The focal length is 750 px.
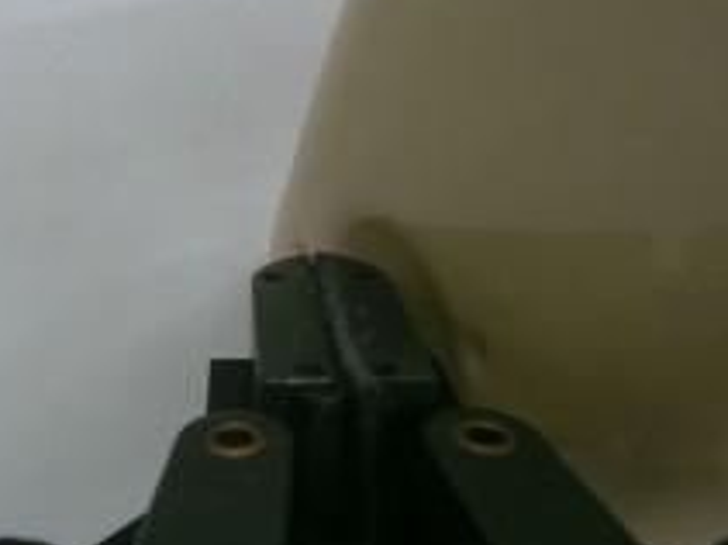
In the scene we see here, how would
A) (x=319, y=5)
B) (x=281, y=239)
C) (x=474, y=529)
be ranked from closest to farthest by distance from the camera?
(x=474, y=529), (x=281, y=239), (x=319, y=5)

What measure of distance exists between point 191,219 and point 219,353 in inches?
1.25

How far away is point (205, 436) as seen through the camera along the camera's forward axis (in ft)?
0.232

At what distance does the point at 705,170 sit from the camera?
2.93 inches

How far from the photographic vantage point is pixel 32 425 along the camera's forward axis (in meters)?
0.123

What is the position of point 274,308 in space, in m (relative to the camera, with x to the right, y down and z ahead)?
(-0.012, 0.005, 0.096)

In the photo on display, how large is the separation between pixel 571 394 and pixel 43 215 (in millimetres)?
106

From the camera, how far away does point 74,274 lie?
14.0 centimetres

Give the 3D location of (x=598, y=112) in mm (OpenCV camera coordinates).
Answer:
(23, -16, 79)

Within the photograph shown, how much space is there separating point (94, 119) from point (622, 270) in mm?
123

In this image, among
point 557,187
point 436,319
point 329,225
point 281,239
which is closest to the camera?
point 557,187

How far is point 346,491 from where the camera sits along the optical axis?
0.081 m

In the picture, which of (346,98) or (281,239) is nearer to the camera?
(346,98)

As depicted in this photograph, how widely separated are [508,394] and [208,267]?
7.2cm

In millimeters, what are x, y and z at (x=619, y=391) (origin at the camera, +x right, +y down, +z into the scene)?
(28, 13, 88)

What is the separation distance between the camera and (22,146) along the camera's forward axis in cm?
15.2

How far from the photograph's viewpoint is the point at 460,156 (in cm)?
9.2

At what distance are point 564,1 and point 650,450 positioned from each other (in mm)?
50

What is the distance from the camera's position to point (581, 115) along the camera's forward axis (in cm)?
8.0

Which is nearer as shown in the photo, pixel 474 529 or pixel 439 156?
pixel 474 529

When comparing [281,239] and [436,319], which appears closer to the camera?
[436,319]

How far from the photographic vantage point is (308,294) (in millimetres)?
104

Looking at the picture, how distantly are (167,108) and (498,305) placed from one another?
0.345ft
